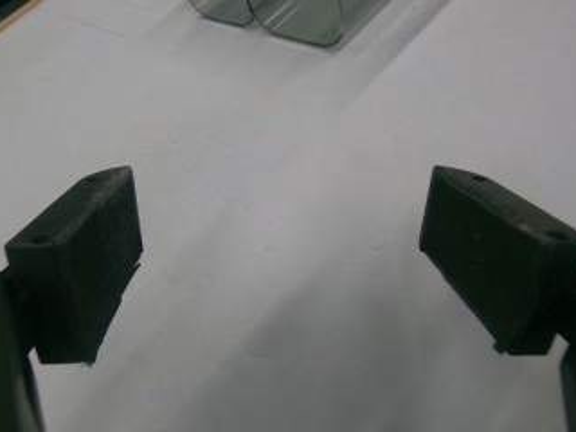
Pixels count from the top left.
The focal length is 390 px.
Operator: Camera distance of point x=562, y=252? Answer in inches.
Robot: about 2.8 in
Operator: For my depth test, please say which of point x=533, y=395 and point x=333, y=249 is the farther object.
Robot: point x=333, y=249
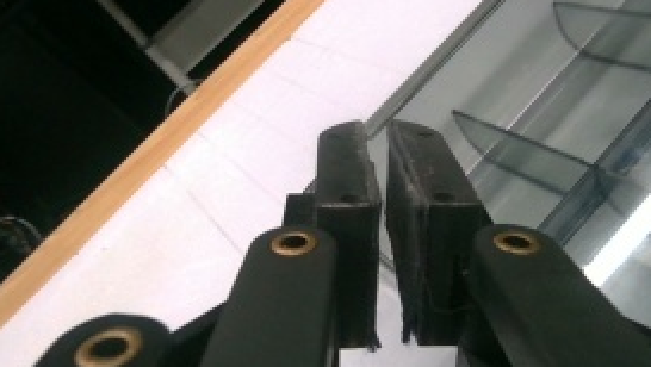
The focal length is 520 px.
Operator: Camera distance of point x=89, y=141? Answer in inches.
Robot: about 63.2 in
Operator: For my depth test, please say which of point x=253, y=15 and point x=358, y=25 is the farther object.
Robot: point x=253, y=15
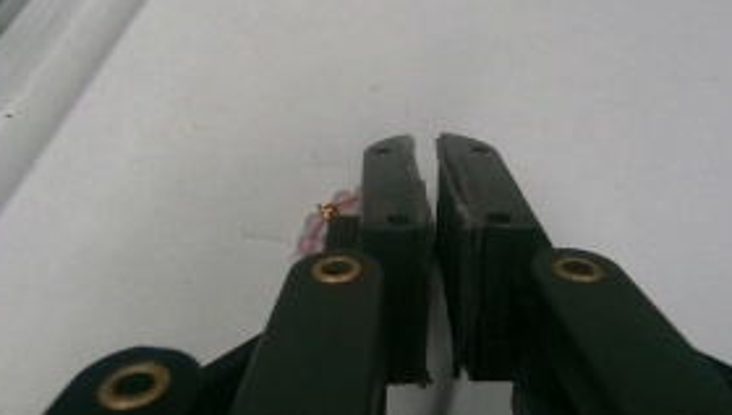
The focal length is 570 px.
Operator: Camera distance of point x=364, y=30? Answer in inches.
Robot: about 5.2 in
Operator: For my depth test, please say which of point x=299, y=257 and point x=330, y=43 is the farther object.
Robot: point x=330, y=43
